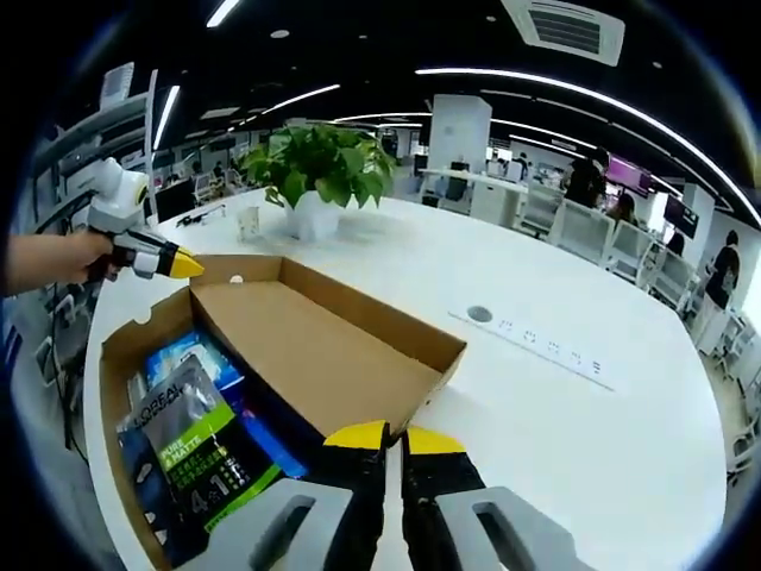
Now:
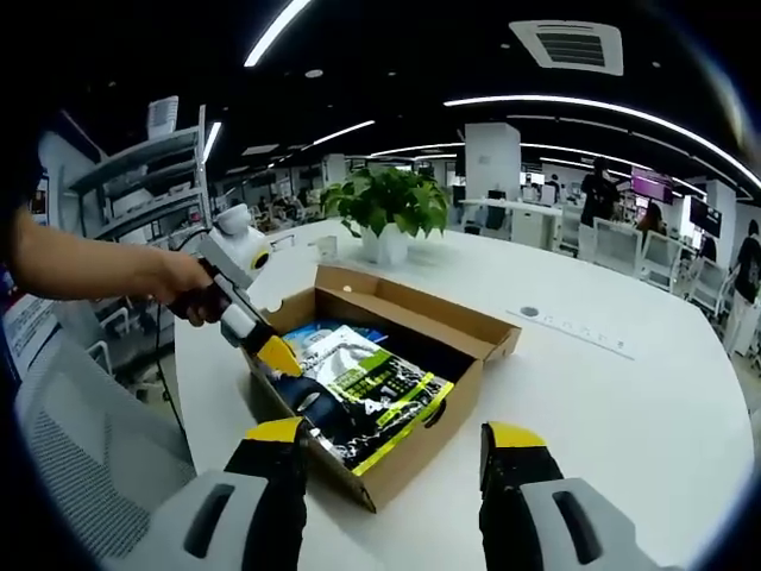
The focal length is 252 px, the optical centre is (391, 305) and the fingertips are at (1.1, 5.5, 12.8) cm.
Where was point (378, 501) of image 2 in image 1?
out of view
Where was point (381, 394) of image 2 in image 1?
[210, 487]
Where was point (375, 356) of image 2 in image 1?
[212, 417]
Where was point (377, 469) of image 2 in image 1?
out of view
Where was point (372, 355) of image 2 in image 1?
[209, 415]
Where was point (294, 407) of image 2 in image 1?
[134, 475]
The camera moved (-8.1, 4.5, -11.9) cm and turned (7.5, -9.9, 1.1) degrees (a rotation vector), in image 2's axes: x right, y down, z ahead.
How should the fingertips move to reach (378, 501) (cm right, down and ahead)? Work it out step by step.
In image 1: out of view, so can't triangulate
Depth by eye ≈ 15.8 cm
Right of the camera ≈ -1.0 cm
Down from the camera ≈ 15.8 cm
From the fingertips = (right, down, depth) - fingertips = (-1.0, 15.8, 15.8) - (1.1, 5.5, 12.8) = (-2.1, 10.3, 3.0) cm
Is that point where the fingertips would close? no
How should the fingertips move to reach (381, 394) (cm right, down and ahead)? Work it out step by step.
In image 1: (210, 487)
Lens distortion: too large to triangulate
Depth by eye ≈ 21.2 cm
Right of the camera ≈ -0.9 cm
Down from the camera ≈ 7.8 cm
From the fingertips = (right, down, depth) - fingertips = (-0.9, 7.8, 21.2) - (1.1, 5.5, 12.8) = (-2.0, 2.3, 8.4) cm
Is that point where the fingertips would close? no
